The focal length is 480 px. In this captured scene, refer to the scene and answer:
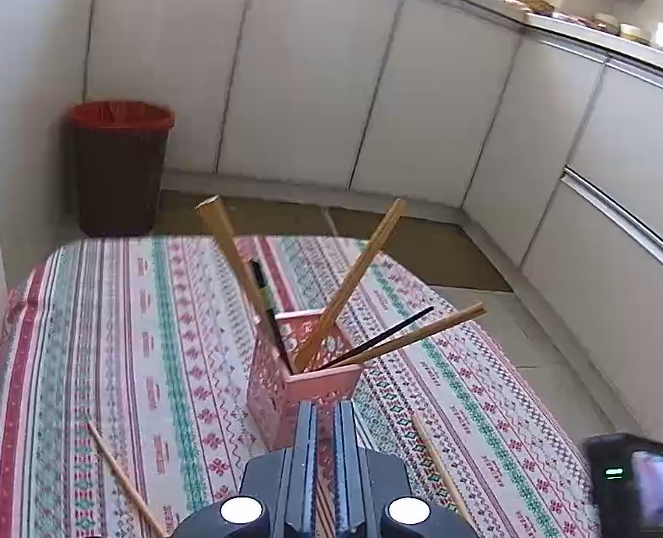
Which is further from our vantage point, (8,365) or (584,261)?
(584,261)

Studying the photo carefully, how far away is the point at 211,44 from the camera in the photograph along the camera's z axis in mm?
1136

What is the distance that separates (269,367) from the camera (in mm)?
386

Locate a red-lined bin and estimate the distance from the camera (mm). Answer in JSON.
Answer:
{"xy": [119, 165], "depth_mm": 991}

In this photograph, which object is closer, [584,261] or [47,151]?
[47,151]

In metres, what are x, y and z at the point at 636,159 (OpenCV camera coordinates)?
(0.672, -0.253, 0.889)

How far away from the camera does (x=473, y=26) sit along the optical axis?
124.4cm

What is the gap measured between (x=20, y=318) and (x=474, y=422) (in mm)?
520

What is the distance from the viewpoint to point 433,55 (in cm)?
127.6

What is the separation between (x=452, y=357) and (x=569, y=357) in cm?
68.1

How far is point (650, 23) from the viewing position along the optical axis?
1300 millimetres

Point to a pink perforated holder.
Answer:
(302, 395)

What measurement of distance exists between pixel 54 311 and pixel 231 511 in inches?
19.86

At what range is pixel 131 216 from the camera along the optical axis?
1091mm

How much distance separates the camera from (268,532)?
0.072 meters

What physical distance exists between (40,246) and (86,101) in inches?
18.05

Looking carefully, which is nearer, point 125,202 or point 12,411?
point 12,411

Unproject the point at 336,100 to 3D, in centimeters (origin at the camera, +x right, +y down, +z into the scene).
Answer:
(1.6, -47.8, 130.2)

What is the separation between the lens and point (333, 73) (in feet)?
4.116
